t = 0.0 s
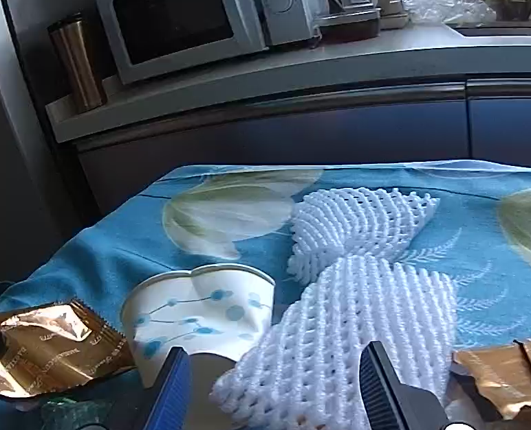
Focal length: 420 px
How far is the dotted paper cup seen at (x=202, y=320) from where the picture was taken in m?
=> Around 0.194 meters.
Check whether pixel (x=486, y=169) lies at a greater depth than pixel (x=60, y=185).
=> Nope.
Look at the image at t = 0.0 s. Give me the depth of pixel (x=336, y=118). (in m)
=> Around 0.623 meters.
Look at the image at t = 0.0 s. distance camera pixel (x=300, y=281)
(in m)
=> Around 0.264 meters.
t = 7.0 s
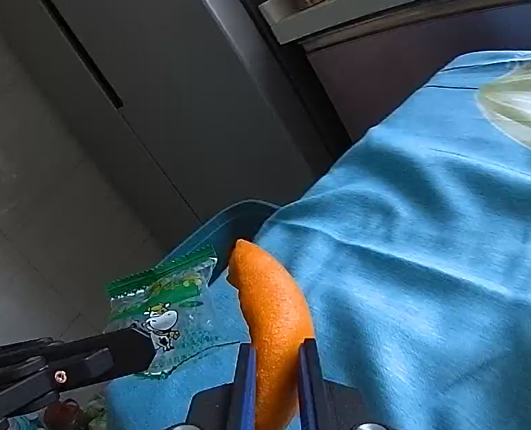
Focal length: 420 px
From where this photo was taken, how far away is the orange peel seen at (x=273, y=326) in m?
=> Around 0.126 meters.
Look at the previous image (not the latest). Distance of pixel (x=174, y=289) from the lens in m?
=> Around 0.220 meters.
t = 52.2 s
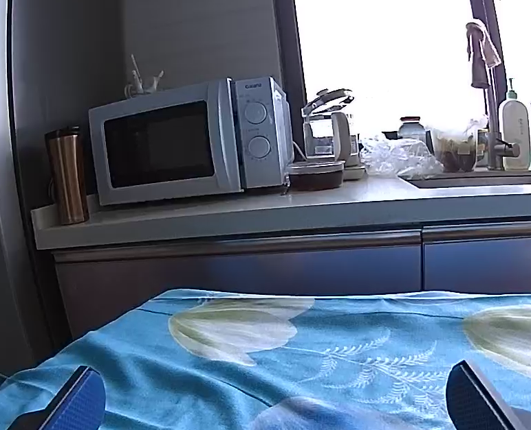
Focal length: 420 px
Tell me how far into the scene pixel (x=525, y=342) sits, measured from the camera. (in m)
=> Around 0.314 meters.
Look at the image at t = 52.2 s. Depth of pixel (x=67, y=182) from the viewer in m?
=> Around 0.826 meters.
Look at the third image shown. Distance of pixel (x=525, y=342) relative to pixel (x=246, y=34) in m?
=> Around 1.178 meters.
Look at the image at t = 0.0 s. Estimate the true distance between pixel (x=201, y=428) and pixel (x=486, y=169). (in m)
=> Around 0.297 meters.
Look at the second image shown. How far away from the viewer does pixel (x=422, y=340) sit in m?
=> Around 0.168 meters.
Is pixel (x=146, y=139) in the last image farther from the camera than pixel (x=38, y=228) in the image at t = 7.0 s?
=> Nope.
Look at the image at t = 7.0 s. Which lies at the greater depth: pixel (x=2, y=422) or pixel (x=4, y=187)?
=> Pixel (x=4, y=187).
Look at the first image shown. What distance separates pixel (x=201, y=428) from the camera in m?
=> Around 0.179 meters.
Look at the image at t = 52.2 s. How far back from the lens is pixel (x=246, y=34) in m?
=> Around 1.236 meters.
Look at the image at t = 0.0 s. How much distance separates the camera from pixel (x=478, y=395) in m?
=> Around 0.125 meters.
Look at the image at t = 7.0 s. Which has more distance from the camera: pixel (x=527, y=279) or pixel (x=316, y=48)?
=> Pixel (x=316, y=48).
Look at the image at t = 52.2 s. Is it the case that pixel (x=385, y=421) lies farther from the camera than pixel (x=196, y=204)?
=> Nope.
